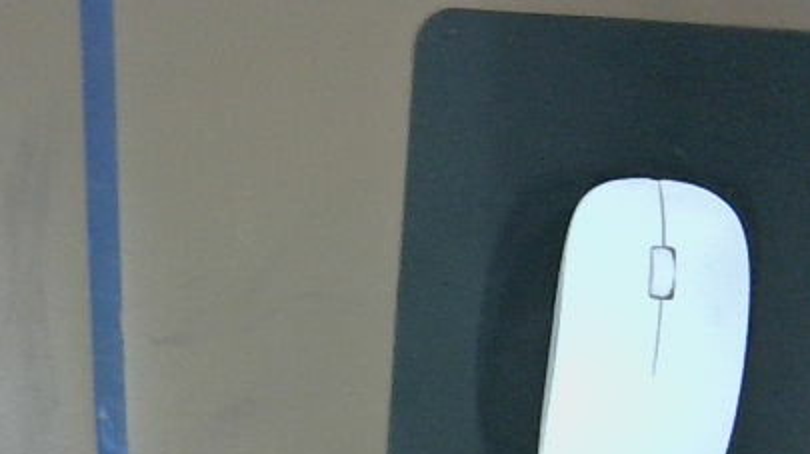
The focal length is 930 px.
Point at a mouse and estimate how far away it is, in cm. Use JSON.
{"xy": [647, 355], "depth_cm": 27.5}
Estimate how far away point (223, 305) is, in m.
0.291
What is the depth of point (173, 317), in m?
0.291
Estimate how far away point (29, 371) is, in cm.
29.3
